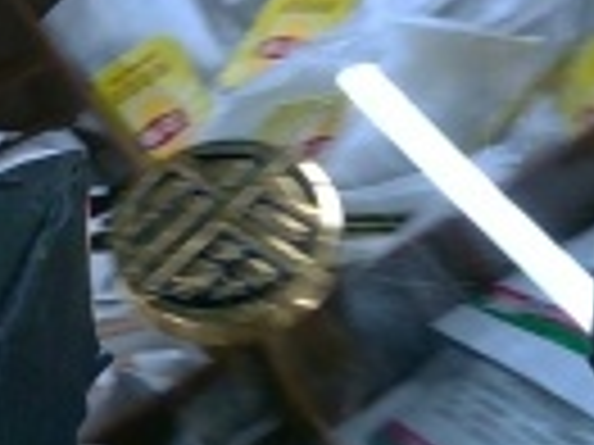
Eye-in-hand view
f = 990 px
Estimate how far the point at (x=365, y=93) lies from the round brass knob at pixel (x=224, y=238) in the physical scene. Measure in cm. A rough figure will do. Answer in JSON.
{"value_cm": 7}
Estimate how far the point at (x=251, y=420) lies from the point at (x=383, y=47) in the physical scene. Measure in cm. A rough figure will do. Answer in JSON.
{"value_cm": 8}
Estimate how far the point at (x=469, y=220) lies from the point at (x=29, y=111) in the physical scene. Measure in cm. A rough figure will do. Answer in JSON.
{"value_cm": 13}
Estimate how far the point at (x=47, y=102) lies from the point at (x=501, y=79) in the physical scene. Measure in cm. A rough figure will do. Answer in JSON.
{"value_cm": 12}
